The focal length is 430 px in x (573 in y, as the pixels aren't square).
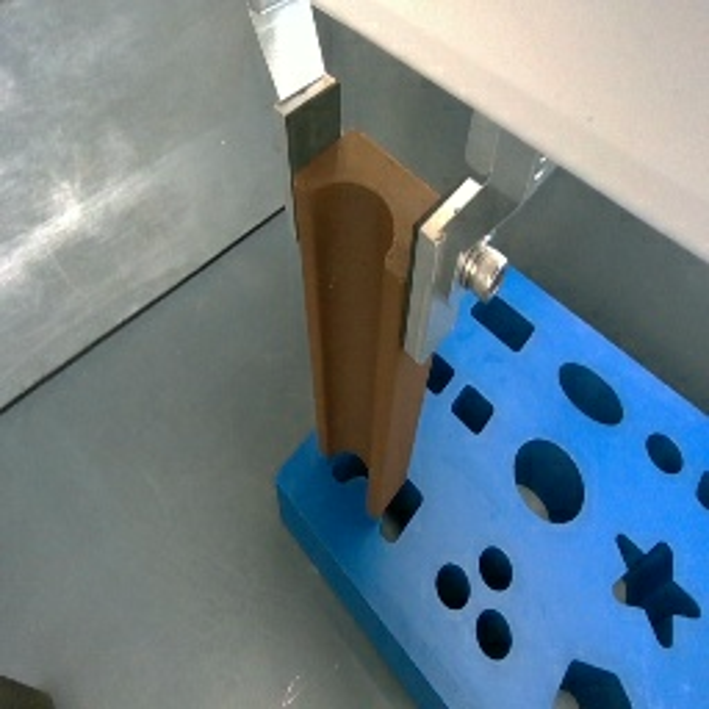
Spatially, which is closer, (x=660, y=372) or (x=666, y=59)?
(x=666, y=59)

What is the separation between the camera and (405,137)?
1.450 ft

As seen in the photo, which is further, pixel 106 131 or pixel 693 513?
pixel 106 131

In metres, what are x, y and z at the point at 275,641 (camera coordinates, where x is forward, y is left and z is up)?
(0.265, 0.044, -0.133)

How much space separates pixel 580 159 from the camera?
7.1 cm

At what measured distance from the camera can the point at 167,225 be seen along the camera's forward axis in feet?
1.28

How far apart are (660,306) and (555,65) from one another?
0.34 m

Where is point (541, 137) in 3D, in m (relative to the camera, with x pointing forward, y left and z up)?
(0.074, -0.034, 0.028)

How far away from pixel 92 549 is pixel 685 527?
0.37 m

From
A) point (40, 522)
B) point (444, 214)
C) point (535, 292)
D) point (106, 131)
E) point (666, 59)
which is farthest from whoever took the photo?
point (106, 131)

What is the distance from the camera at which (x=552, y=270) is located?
37.9 centimetres

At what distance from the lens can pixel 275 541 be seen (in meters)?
0.29

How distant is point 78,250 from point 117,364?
0.08 meters

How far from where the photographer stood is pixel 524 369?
306mm

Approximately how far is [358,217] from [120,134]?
325 mm

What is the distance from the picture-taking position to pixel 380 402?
15.9 cm

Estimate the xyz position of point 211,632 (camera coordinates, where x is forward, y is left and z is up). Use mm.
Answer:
(266, 83, -130)

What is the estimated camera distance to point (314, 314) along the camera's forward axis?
6.69 inches

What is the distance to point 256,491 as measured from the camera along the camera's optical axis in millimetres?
310

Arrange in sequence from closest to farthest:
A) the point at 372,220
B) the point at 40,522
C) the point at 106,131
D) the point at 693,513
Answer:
the point at 372,220, the point at 693,513, the point at 40,522, the point at 106,131

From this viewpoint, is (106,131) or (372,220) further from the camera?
(106,131)

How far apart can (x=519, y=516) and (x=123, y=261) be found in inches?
13.57

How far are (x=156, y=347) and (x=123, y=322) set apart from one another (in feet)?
0.12
